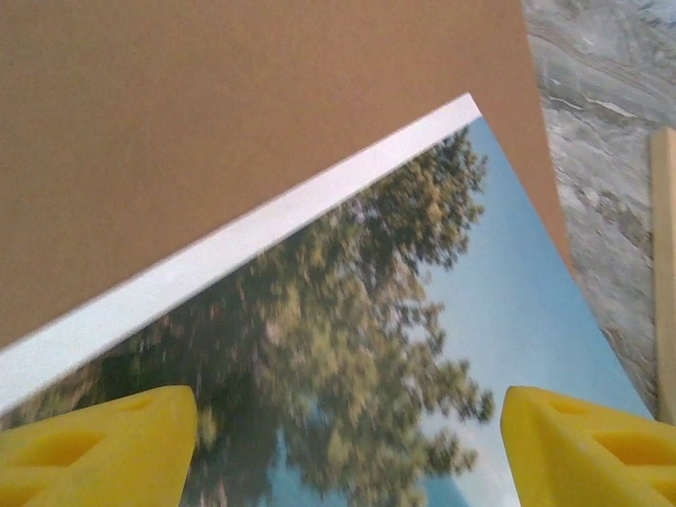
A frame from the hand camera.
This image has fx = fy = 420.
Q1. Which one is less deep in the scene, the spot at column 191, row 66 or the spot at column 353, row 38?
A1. The spot at column 191, row 66

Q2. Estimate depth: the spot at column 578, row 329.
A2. 26.7 centimetres

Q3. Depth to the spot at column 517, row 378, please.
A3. 23.5 centimetres

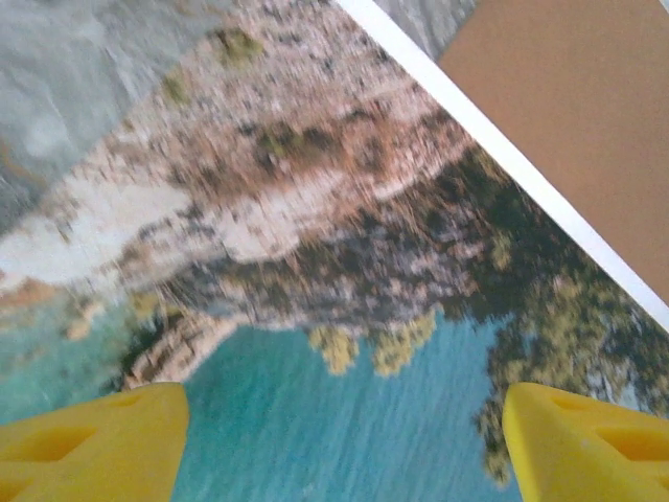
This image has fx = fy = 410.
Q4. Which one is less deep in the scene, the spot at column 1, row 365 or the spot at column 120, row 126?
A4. The spot at column 1, row 365

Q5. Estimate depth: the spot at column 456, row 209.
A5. 20.5 centimetres

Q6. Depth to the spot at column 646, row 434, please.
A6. 6.9 centimetres

